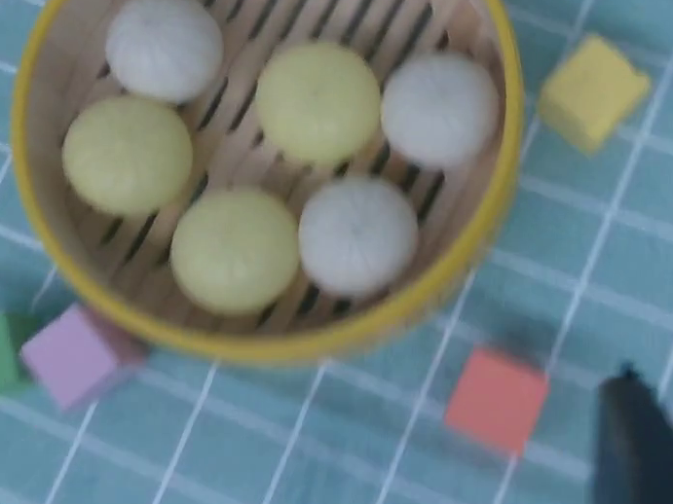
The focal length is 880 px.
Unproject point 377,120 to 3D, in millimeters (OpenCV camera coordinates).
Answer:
(18, -59, 389)

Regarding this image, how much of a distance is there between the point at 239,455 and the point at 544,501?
14.1cm

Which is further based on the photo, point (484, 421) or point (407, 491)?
point (407, 491)

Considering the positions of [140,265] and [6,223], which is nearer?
[140,265]

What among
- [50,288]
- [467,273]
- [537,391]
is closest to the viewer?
[537,391]

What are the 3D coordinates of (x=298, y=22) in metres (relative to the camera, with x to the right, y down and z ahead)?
(-0.018, -0.111, 0.425)

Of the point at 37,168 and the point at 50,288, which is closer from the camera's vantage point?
the point at 37,168

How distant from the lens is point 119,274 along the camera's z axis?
40.9cm

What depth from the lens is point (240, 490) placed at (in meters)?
0.416

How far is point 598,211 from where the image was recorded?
16.25 inches

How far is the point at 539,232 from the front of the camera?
416mm

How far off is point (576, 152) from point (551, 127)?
0.017 meters

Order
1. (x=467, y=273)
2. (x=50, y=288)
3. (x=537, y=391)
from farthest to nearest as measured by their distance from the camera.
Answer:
(x=50, y=288) → (x=467, y=273) → (x=537, y=391)

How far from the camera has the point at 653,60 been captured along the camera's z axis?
422mm

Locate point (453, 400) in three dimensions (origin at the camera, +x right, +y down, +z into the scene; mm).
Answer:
(49, 63, 372)

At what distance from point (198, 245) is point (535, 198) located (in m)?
0.161

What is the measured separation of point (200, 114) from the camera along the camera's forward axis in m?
0.422

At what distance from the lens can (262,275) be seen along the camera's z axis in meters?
0.374

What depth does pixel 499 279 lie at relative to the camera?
41.5cm

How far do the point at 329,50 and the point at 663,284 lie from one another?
0.185 m

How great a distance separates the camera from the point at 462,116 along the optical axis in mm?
372

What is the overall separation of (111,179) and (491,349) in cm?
18.2

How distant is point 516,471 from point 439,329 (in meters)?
0.072
